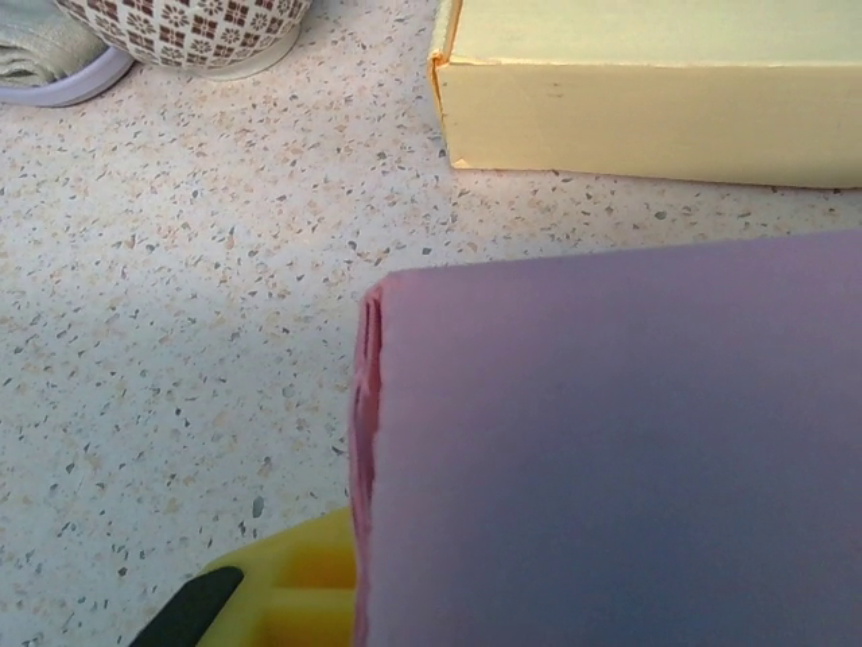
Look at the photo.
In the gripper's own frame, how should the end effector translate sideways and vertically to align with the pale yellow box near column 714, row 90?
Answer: 7.2 centimetres to the right and 6.5 centimetres up
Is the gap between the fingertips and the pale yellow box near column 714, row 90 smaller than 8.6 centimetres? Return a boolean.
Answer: False
